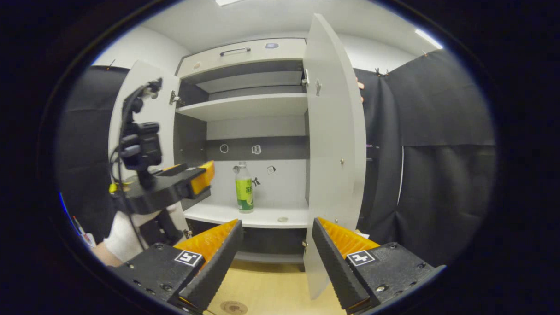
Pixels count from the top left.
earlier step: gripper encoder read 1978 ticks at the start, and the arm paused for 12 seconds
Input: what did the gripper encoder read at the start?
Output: 1978 ticks
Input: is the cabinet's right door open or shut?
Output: open
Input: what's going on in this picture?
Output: a fisheye view past two black and orange gripper jaws shows a pale cabinet with shelves, with another gripper device reaching in from the left and dark curtains around.
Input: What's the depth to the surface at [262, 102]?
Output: 470 mm.
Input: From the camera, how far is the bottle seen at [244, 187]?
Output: 513 mm.
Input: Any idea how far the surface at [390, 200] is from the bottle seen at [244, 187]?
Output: 1068 mm.
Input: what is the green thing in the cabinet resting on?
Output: a lower shelf
